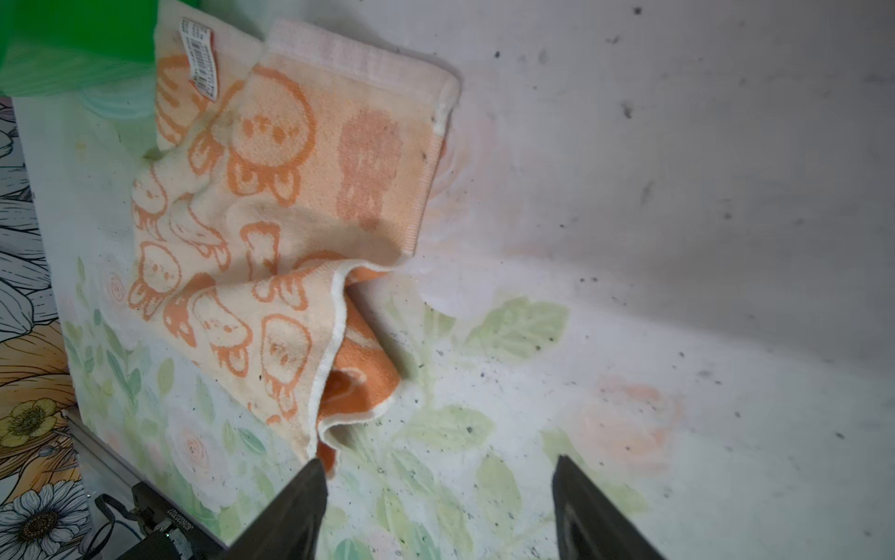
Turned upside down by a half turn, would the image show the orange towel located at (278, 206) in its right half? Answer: Yes
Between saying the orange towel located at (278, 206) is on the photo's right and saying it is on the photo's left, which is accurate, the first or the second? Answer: The second
